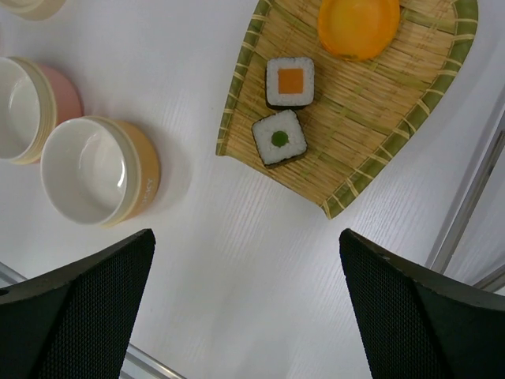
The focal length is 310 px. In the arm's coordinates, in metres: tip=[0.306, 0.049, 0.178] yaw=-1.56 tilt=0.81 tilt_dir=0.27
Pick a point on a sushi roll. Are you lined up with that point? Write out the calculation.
Sushi roll: pixel (279, 138)
Where the gripper would land if lowered vertically: (290, 196)
Error right in the image ≈ -0.004 m
Error up in the image ≈ 0.055 m
Image right, in the arm's axes = (cos(yaw), sin(yaw)) = (cos(-1.56), sin(-1.56)) = (0.011, -1.000)
Image up, in the arm's axes = (-sin(yaw), cos(yaw)) = (1.000, 0.011)
Move = error right × image right + error up × image up = -0.004 × (0.011, -1.000) + 0.055 × (1.000, 0.011) = (0.055, 0.005) m
New position = tip + move = (0.306, 0.049) + (0.055, 0.005) = (0.361, 0.054) m
Length of the move = √(0.055² + 0.005²) = 0.055 m
Lined up (within 0.02 m)? 0.055 ≥ 0.02, so no
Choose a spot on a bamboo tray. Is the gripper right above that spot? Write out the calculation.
Bamboo tray: pixel (371, 106)
Where the gripper would land if lowered vertically: (290, 196)
Error right in the image ≈ 0.070 m
Error up in the image ≈ 0.083 m
Image right, in the arm's axes = (cos(yaw), sin(yaw)) = (cos(-1.56), sin(-1.56)) = (0.011, -1.000)
Image up, in the arm's axes = (-sin(yaw), cos(yaw)) = (1.000, 0.011)
Move = error right × image right + error up × image up = 0.070 × (0.011, -1.000) + 0.083 × (1.000, 0.011) = (0.084, -0.069) m
New position = tip + move = (0.306, 0.049) + (0.084, -0.069) = (0.390, -0.020) m
Length of the move = √(0.084² + (-0.069)²) = 0.109 m
Lined up (within 0.02 m)? 0.109 ≥ 0.02, so no
